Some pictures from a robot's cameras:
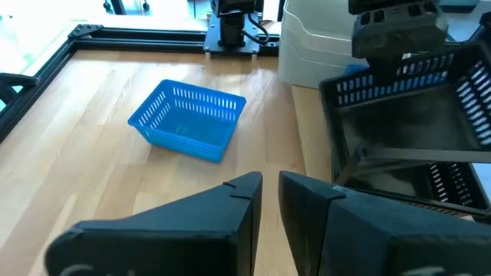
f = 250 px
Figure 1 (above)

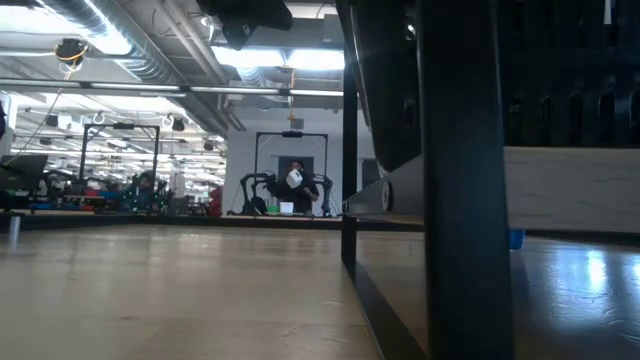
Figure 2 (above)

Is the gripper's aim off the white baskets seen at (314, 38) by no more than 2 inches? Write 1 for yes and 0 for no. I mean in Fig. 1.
0
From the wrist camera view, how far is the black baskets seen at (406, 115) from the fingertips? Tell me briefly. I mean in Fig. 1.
12.8 inches.
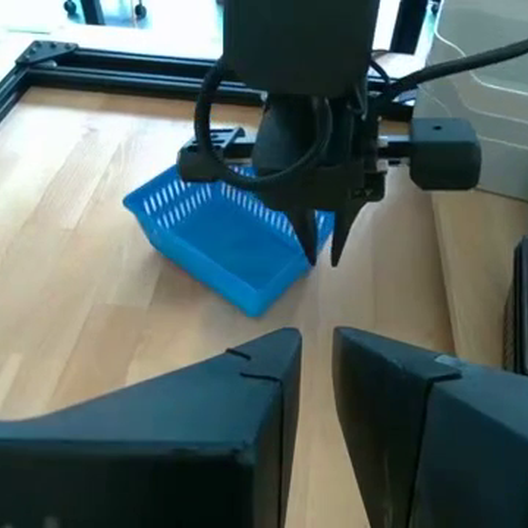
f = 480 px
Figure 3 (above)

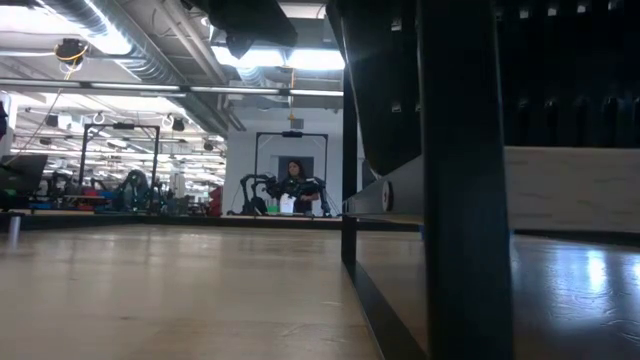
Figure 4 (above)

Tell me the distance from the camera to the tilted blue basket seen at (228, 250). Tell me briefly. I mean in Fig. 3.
18.1 inches from the camera.
